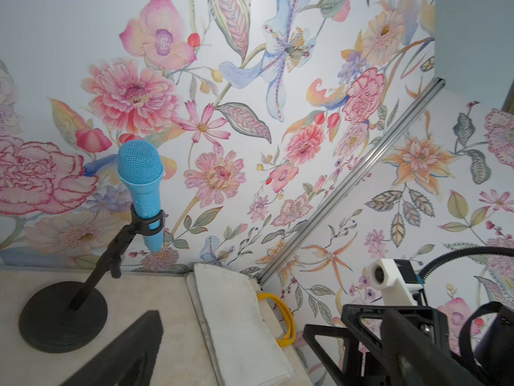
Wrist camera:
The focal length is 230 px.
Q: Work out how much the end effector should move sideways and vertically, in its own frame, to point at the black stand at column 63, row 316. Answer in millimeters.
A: left: 324 / down: 227
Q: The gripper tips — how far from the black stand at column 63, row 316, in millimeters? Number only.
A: 432
